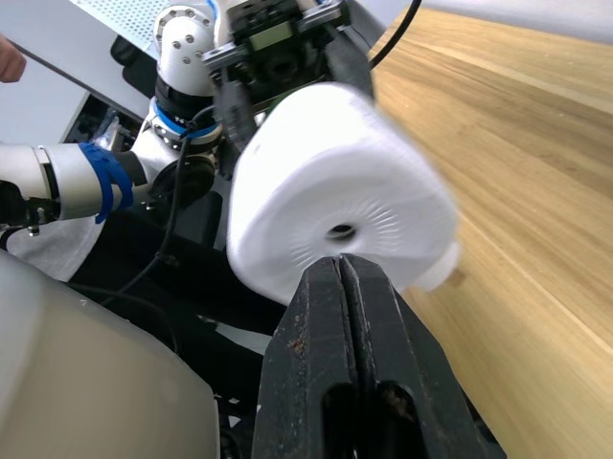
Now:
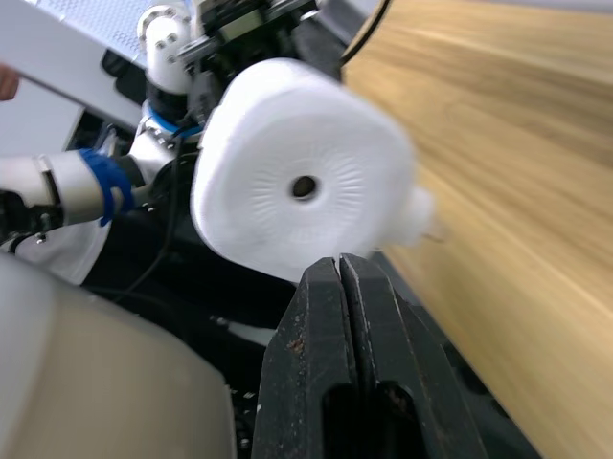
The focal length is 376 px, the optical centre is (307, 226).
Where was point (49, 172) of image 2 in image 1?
[47, 165]
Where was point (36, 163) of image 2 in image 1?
[35, 155]
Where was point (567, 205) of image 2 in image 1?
[583, 243]
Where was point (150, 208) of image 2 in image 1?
[149, 207]
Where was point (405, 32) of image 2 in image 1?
[424, 48]
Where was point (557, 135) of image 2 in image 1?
[577, 169]
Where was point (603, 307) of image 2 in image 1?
out of view
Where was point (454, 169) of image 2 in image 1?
[466, 194]
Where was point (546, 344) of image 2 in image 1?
[553, 388]
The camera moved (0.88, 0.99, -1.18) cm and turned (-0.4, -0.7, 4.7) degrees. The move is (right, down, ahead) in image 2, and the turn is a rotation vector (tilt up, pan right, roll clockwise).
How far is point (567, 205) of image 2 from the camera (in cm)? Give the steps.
In image 1: (583, 243)
Lens distortion: small
With the camera's turn undone = (583, 243) rotated by (0.4, 0.7, -4.7) degrees = (590, 217)
Shift in x = 590 - 567 = 23 px
Pixels from centre = 590 - 307 = 283 px
Depth = (focal length * move right - pixels from centre * move ahead) / shift = (376 * 0.88 - 283 * (-1.18)) / 23 = (330.88 - (-333.94)) / 23 = 664.82 / 23 = 28.9 cm
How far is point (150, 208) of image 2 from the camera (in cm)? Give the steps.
In image 1: (149, 207)
Lens distortion: small
With the camera's turn undone = (149, 207) rotated by (0.4, 0.7, -4.7) degrees = (153, 217)
Shift in y = 217 - 208 = 9 px, too small to triangulate
Estimated depth ≈ 36.7 cm
